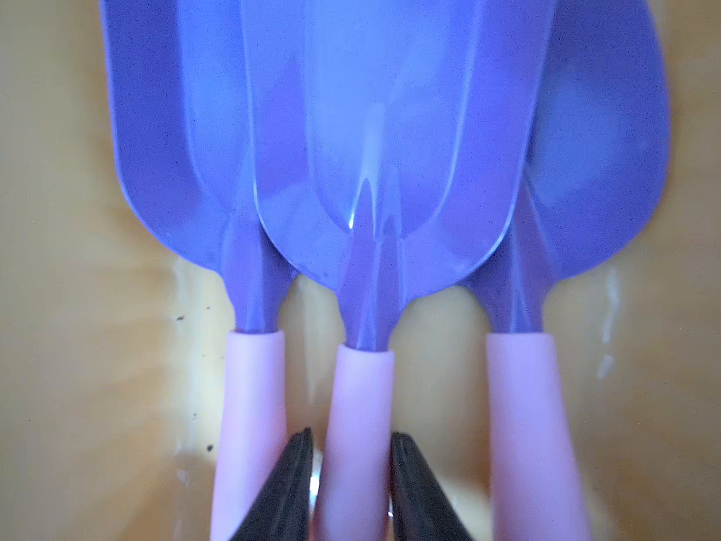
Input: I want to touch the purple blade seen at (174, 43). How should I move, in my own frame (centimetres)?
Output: 4.9 to the left, 10.3 up and 3.9 forward
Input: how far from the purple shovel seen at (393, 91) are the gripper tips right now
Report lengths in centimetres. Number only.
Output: 9.9
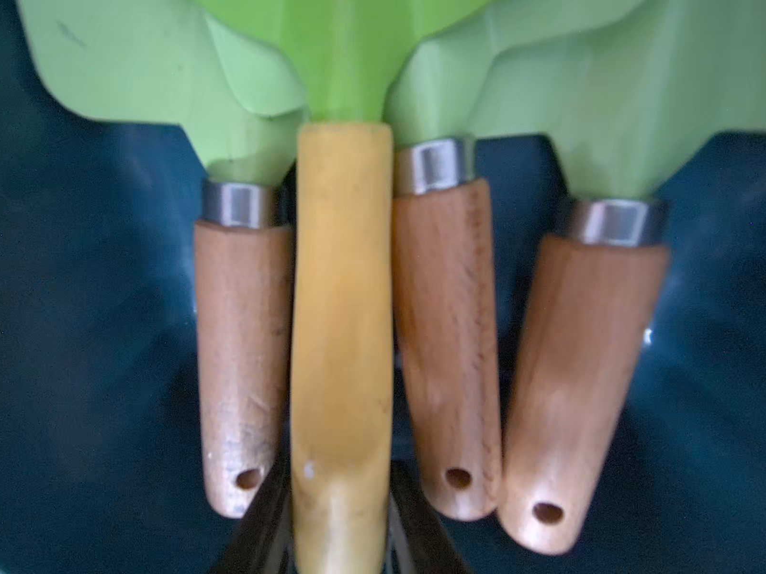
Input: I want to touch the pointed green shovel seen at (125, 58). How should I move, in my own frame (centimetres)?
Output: 4.0 to the left, 9.7 up and 0.8 forward
